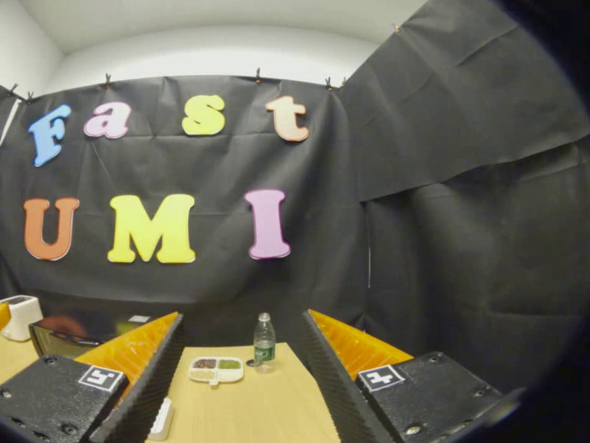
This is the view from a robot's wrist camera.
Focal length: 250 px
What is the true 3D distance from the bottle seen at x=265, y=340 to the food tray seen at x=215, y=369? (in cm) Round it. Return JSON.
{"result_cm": 18}

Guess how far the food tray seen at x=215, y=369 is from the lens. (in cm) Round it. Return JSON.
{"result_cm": 57}

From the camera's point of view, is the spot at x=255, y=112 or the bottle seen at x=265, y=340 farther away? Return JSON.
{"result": "spot at x=255, y=112"}

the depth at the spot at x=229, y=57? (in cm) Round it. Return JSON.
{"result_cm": 109}

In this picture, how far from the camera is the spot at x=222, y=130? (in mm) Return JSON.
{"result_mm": 975}

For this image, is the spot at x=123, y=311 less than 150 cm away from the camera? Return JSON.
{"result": true}

